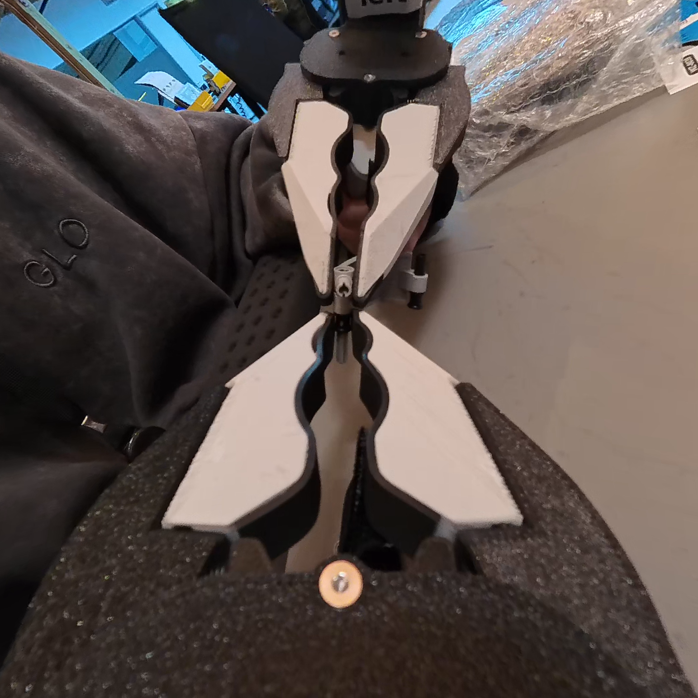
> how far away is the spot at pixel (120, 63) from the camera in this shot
The depth is 489.3 centimeters.
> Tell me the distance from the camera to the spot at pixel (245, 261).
Close to 40.2 centimeters.
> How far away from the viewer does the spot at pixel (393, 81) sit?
16.7 centimeters, roughly.
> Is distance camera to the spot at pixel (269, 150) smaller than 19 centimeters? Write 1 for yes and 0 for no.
0
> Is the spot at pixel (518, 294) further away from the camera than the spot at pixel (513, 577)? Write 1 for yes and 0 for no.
1
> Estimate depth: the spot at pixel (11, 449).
Its depth is about 23.7 centimeters.
